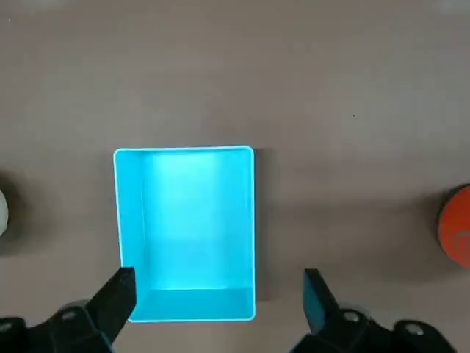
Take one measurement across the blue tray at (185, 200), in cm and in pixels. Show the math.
Physical size ≈ 33.8 cm
Edge pixels: (183, 148), (186, 320)
Size in pixels = √((186 - 183)² + (320 - 148)²) = 172 px
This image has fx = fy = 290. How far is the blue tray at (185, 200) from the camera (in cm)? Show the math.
Distance = focal length · physical size / size in pixels = 290 · 33.8 / 172 = 57.0 cm
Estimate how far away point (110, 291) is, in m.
0.115
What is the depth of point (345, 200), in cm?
59.9
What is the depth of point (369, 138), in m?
0.583
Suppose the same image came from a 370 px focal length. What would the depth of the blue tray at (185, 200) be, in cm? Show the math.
Distance = focal length · physical size / size in pixels = 370 · 33.8 / 172 = 72.7 cm
